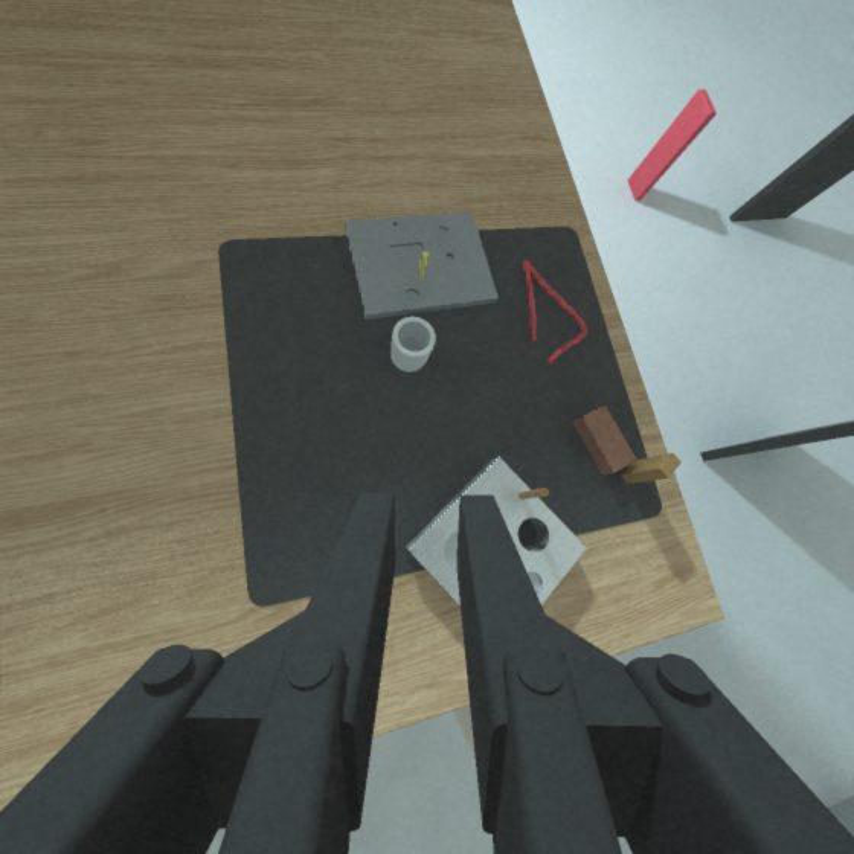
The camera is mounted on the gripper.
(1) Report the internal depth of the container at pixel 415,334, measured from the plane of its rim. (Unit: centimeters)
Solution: 3 centimetres
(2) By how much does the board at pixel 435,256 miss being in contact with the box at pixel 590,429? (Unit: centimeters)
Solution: 15 centimetres
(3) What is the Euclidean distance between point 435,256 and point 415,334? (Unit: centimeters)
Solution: 10 centimetres
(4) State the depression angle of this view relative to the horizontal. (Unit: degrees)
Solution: 73°
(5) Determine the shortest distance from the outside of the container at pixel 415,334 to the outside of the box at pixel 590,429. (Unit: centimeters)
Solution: 16 centimetres
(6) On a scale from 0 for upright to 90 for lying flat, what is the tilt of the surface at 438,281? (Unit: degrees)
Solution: 90°
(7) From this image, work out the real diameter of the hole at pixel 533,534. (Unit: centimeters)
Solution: 3 centimetres
